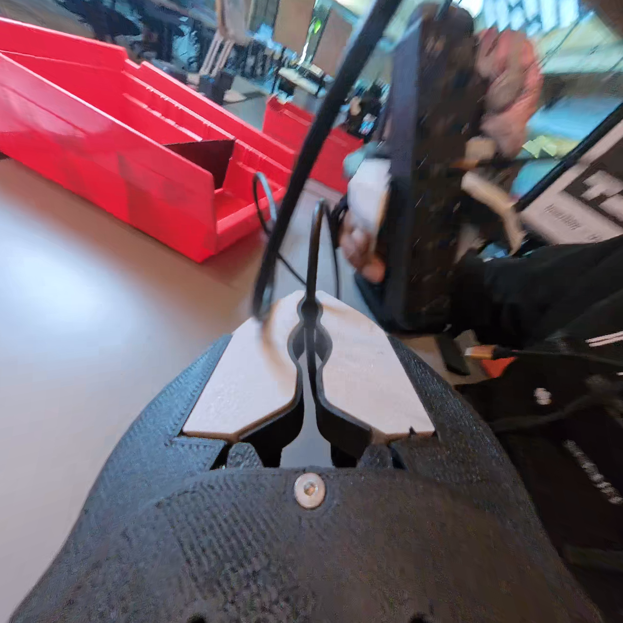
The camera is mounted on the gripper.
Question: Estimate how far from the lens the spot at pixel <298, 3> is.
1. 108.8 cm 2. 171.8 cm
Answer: 2. 171.8 cm

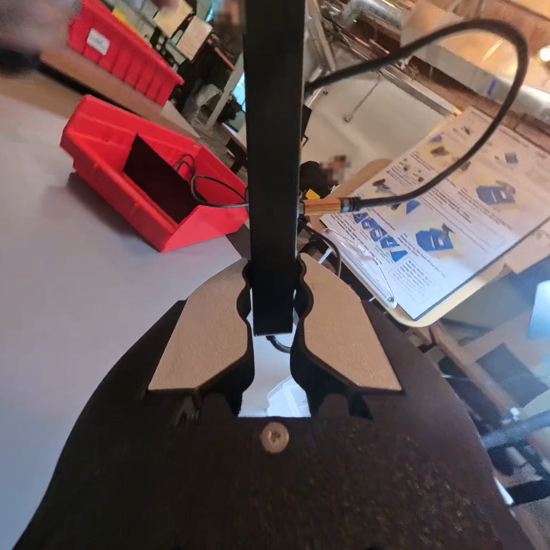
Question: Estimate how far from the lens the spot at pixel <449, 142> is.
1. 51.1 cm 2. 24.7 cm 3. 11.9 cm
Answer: 1. 51.1 cm

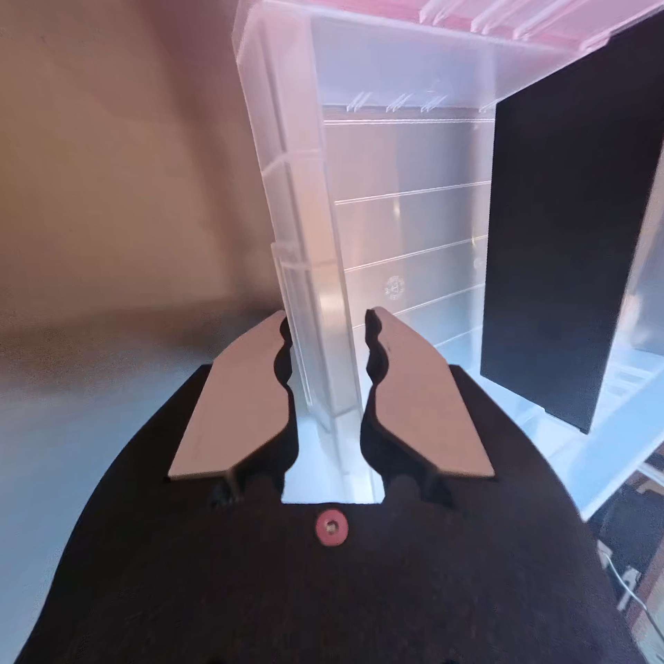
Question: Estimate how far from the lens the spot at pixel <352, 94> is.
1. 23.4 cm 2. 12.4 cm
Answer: 2. 12.4 cm

